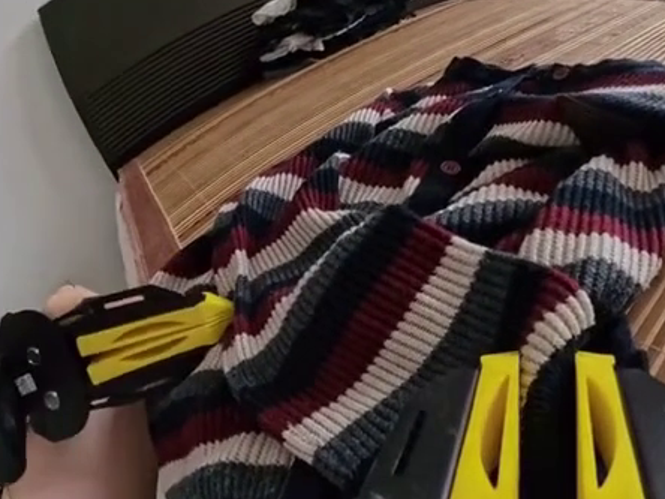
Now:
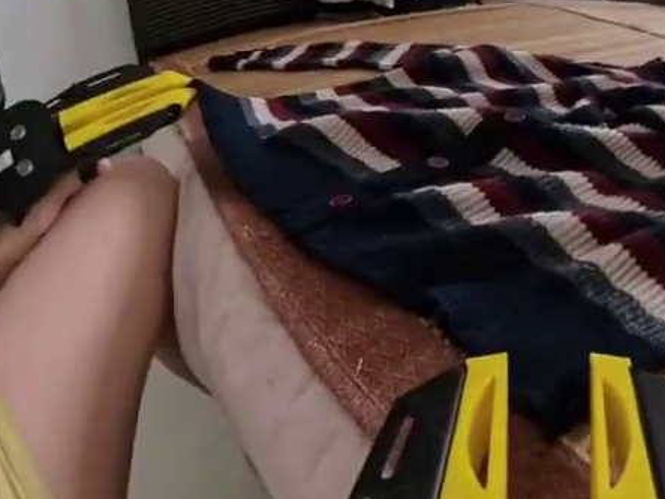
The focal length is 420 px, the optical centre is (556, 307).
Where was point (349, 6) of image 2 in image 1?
[286, 60]
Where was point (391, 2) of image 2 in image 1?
[321, 44]
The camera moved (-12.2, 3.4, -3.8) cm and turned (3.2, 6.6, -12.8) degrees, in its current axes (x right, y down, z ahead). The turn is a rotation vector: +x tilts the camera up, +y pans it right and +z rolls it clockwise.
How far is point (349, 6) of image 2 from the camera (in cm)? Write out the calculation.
Same point in image 1: (286, 60)
Lens distortion: too large to triangulate
Depth ≈ 96.0 cm
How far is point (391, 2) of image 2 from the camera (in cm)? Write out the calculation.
Same point in image 1: (321, 44)
Lens distortion: too large to triangulate
Depth ≈ 90.2 cm
